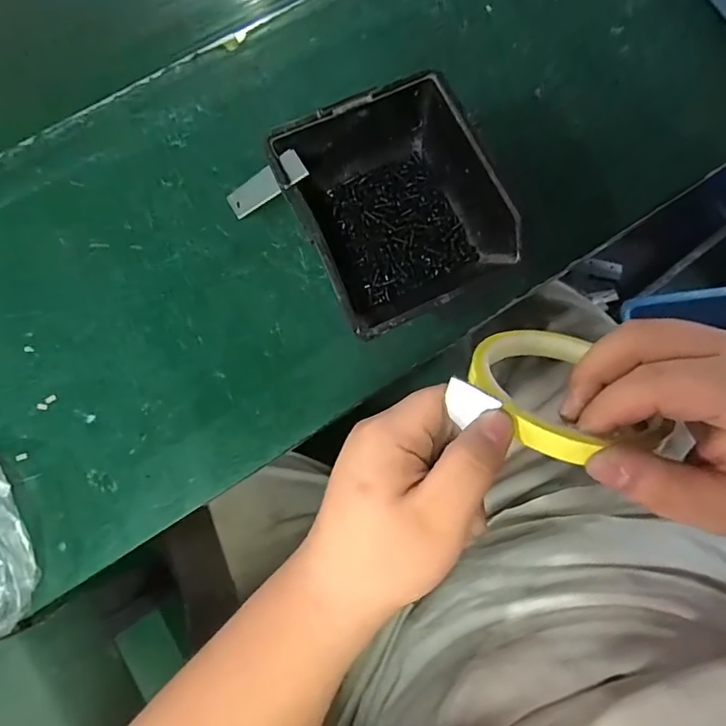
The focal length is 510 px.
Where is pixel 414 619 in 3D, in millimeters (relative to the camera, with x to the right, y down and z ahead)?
(37, 183, 362)

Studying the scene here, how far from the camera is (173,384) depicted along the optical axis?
1.072 feet

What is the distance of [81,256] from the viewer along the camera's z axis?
13.54 inches

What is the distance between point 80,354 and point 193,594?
0.285 metres

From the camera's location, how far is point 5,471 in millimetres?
310

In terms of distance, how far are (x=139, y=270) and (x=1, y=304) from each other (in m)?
0.091

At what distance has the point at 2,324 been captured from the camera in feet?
1.095

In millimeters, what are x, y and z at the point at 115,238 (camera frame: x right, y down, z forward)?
(-171, -85, 349)

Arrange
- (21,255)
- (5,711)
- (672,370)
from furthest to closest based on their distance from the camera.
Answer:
(21,255) → (5,711) → (672,370)

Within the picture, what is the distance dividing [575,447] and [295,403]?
17.7 cm

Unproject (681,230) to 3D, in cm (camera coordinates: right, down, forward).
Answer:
(69.3, -28.8, 110.3)

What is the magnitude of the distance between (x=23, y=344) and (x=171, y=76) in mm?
221

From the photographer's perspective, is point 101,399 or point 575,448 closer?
point 575,448

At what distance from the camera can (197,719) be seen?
22.0 cm

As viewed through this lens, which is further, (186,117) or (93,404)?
(186,117)

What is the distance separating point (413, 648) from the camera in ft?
1.118

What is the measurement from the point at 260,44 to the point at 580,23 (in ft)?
0.824

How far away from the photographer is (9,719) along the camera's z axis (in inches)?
11.13

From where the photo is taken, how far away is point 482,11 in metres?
0.397

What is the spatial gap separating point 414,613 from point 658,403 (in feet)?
0.814

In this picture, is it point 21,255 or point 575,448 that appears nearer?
point 575,448

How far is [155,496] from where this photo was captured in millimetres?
314

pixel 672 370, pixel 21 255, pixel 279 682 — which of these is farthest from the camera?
pixel 21 255
